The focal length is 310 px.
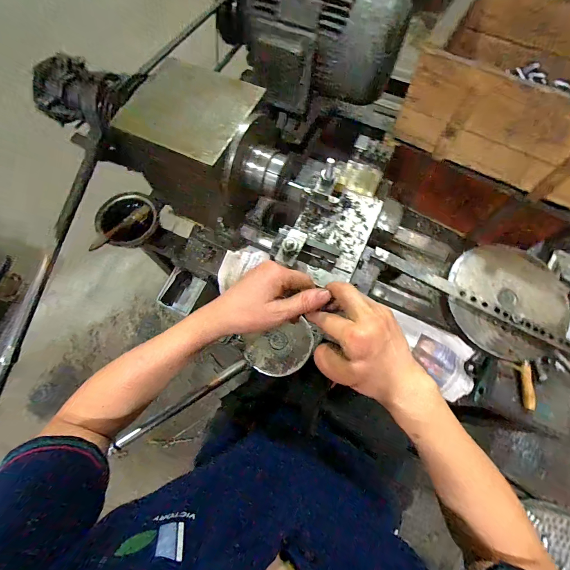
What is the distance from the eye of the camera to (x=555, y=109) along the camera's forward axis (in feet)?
1.321

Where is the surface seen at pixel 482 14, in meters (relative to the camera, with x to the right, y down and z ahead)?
(0.351, -0.479, 0.543)

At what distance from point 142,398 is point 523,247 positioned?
0.699m

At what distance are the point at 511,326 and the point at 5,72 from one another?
75.3 centimetres

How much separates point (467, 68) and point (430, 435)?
46.2 cm

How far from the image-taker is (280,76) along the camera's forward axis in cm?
58.9

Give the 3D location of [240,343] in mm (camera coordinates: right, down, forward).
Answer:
(-67, 88, 460)

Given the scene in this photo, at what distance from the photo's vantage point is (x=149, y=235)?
702mm

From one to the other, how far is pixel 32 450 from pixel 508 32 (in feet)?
2.975

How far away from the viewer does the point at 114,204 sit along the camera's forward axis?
0.664m

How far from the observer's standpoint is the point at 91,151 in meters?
0.546

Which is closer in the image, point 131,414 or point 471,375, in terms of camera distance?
point 131,414

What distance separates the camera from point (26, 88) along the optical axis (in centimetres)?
40.8

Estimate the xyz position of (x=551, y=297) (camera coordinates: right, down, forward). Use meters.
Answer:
(0.434, 0.020, 0.497)

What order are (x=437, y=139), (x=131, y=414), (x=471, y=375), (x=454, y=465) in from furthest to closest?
(x=471, y=375) → (x=437, y=139) → (x=131, y=414) → (x=454, y=465)

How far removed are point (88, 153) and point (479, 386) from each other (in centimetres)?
82.9

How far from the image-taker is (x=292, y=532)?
15.71 inches

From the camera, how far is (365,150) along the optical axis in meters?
0.566

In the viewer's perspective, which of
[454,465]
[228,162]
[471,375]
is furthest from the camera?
[471,375]

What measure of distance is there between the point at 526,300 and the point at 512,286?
30 millimetres

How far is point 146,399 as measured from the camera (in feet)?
1.081

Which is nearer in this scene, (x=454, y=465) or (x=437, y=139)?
(x=454, y=465)

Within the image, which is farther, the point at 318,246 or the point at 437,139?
the point at 437,139
